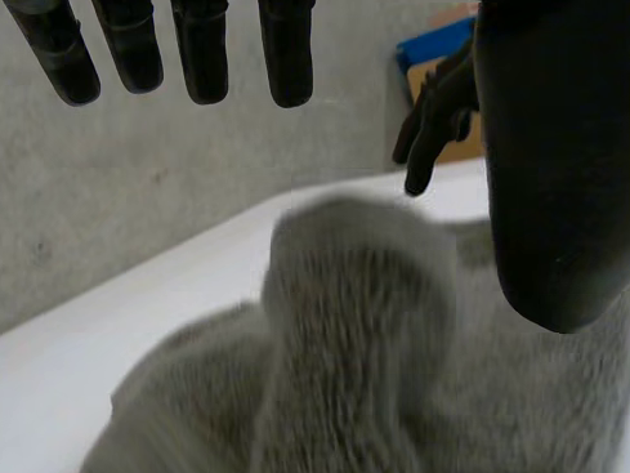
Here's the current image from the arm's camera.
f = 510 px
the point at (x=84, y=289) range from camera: 65.5 cm
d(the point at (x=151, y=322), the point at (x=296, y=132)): 60.7 cm
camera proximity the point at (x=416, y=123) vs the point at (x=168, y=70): the point at (x=416, y=123)
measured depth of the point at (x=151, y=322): 48.7 cm
